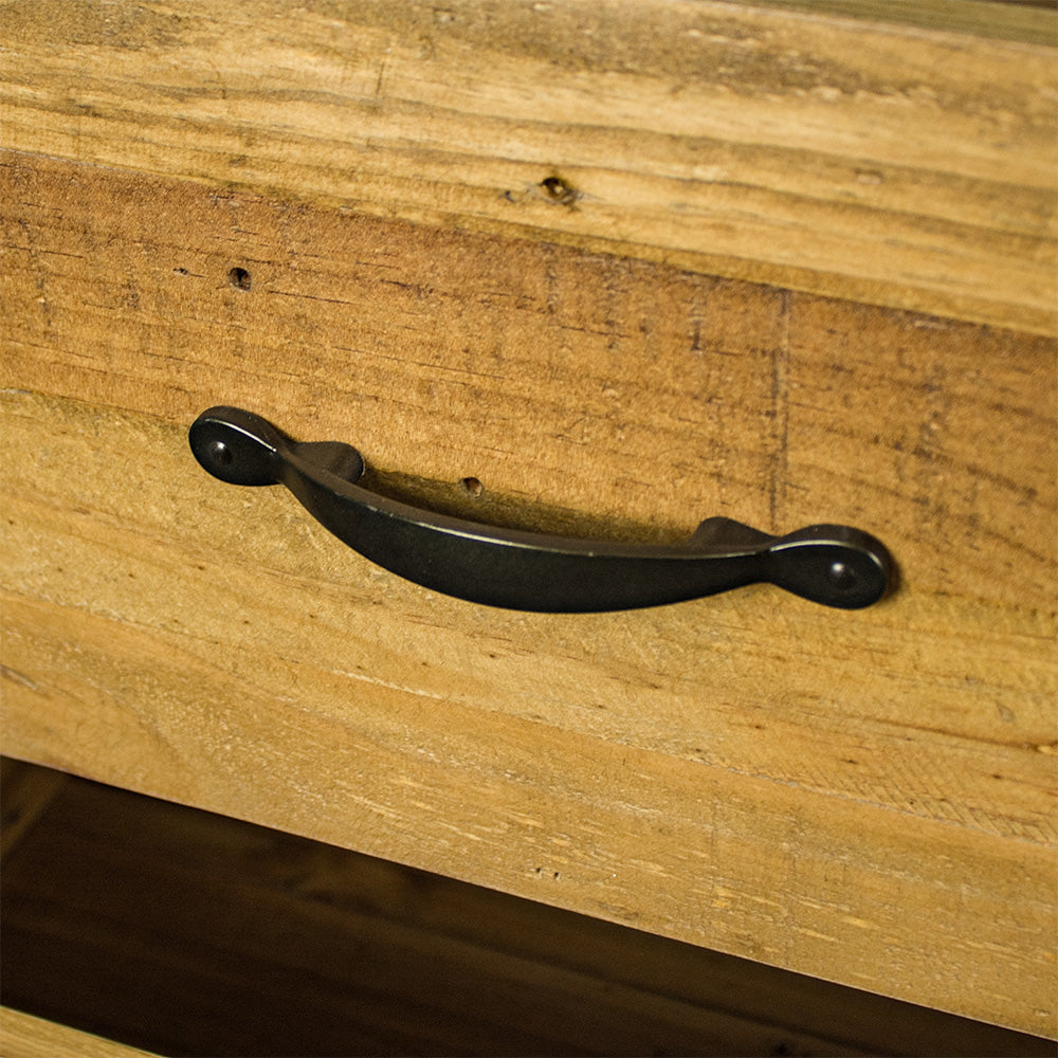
Can you estimate how long the curved handle bow is, in centimeters? No need to be exact. Answer in a sentence. Answer: The length of the curved handle bow is about 13 centimeters.
What depth does the camera see the curved handle bow at, in centimeters? No need to be exact. Answer in a sentence. Answer: The scene depth at the curved handle bow is 32 centimeters.
